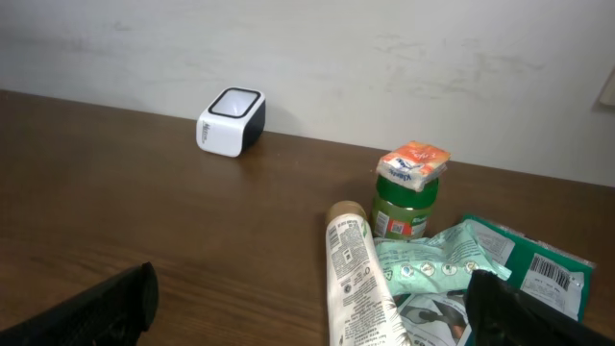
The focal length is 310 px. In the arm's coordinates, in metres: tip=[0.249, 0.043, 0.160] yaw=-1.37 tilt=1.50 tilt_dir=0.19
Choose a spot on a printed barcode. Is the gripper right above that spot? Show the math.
Printed barcode: pixel (543, 267)
Where the gripper would land: below the image
Offset right in the image ≈ 0.265 m
Offset up in the image ≈ 0.176 m
Image right, in the arm's axes = (cos(yaw), sin(yaw)) = (cos(-1.37), sin(-1.37)) = (0.199, -0.980)
Image up, in the arm's axes = (-sin(yaw), cos(yaw)) = (0.980, 0.199)
Move = offset right × image right + offset up × image up = 0.265 × (0.199, -0.980) + 0.176 × (0.980, 0.199) = (0.225, -0.225) m
Goal = tip + move = (0.249, 0.043) + (0.225, -0.225) = (0.474, -0.182) m
Length of the move = √(0.225² + (-0.225)²) = 0.318 m
Lined up (within 0.02 m)? 0.318 ≥ 0.02, so no
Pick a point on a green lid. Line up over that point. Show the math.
Green lid: pixel (405, 197)
Where the gripper would land: below the image
Offset right in the image ≈ 0.111 m
Offset up in the image ≈ 0.209 m
Image right, in the arm's axes = (cos(yaw), sin(yaw)) = (cos(-1.37), sin(-1.37)) = (0.199, -0.980)
Image up, in the arm's axes = (-sin(yaw), cos(yaw)) = (0.980, 0.199)
Move = offset right × image right + offset up × image up = 0.111 × (0.199, -0.980) + 0.209 × (0.980, 0.199) = (0.227, -0.067) m
Goal = tip + move = (0.249, 0.043) + (0.227, -0.067) = (0.476, -0.024) m
Length of the move = √(0.227² + (-0.067)²) = 0.237 m
Lined up before the move (within 0.02 m)? 0.237 ≥ 0.02, so no
